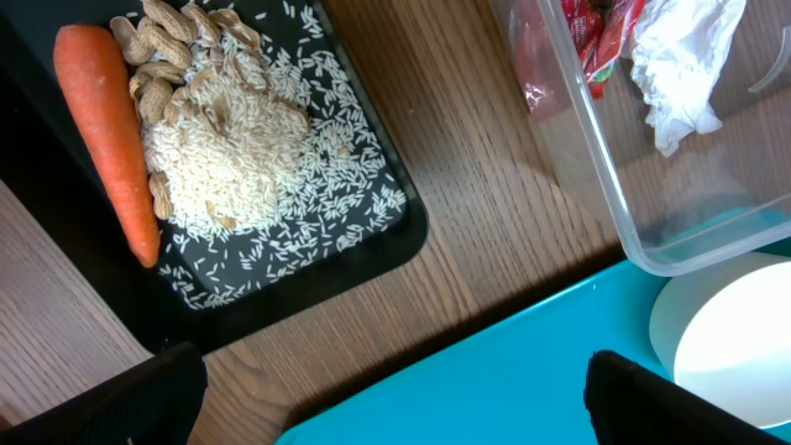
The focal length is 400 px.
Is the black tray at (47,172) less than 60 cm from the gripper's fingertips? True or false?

true

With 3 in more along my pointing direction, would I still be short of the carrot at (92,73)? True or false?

true

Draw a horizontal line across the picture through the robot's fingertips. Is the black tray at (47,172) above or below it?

above

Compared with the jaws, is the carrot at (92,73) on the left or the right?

left

